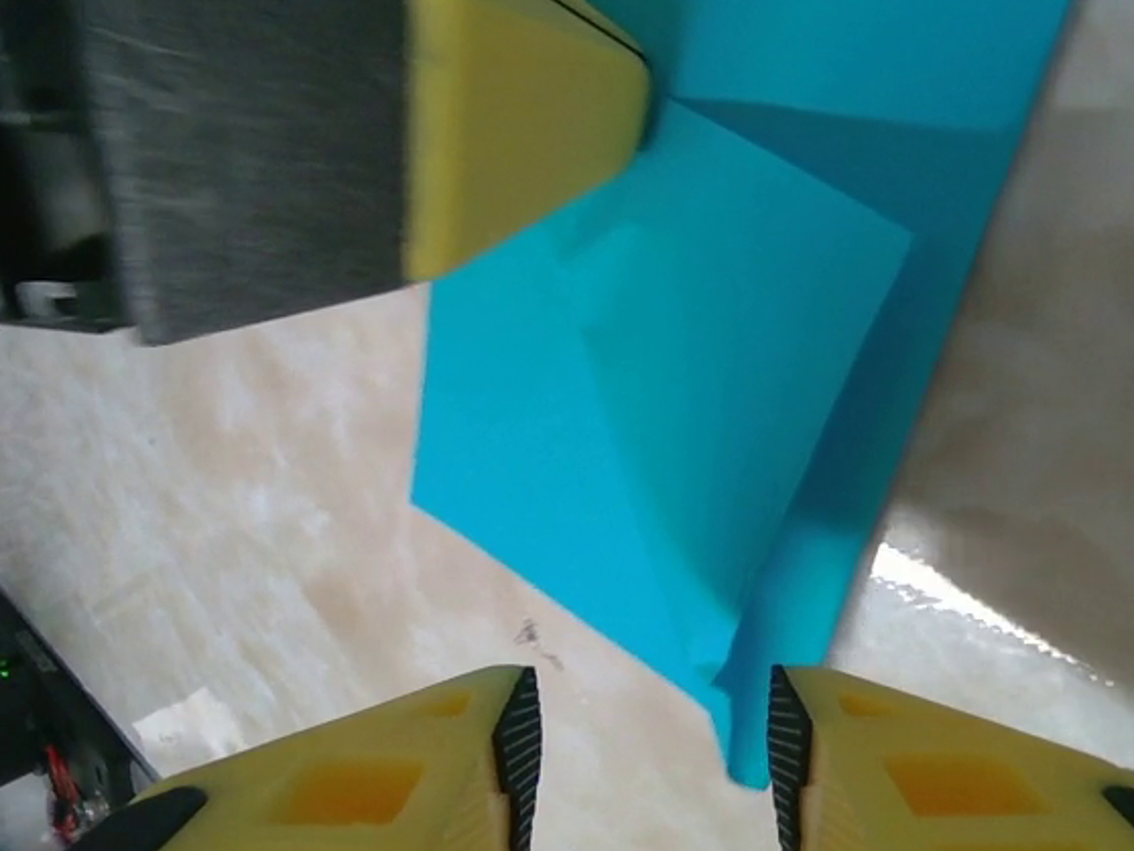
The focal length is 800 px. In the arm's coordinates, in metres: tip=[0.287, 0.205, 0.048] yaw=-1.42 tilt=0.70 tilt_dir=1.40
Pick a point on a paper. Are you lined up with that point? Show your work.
Paper: pixel (675, 384)
Where the gripper would land if lowered vertically: (800, 593)
Gap right in the picture ≈ -0.022 m
Gap up in the picture ≈ 0.030 m
Picture right, in the arm's axes = (cos(yaw), sin(yaw)) = (cos(-1.42), sin(-1.42)) = (0.150, -0.989)
Picture up, in the arm's axes = (-sin(yaw), cos(yaw)) = (0.989, 0.150)
Move = gap right × picture right + gap up × picture up = -0.022 × (0.150, -0.989) + 0.030 × (0.989, 0.150) = (0.026, 0.026) m
Goal = tip + move = (0.287, 0.205) + (0.026, 0.026) = (0.313, 0.231) m
Length of the move = √(0.026² + 0.026²) = 0.037 m
Lined up (within 0.02 m)? 0.037 ≥ 0.02, so no
